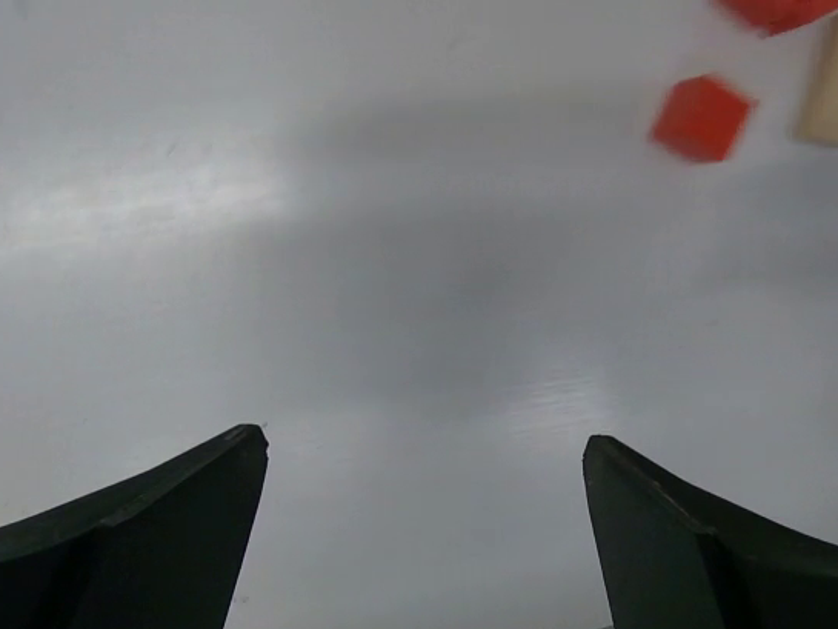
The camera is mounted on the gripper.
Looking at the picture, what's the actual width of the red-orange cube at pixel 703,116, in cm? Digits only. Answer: 3.9
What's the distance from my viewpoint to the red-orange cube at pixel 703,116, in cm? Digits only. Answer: 29.3
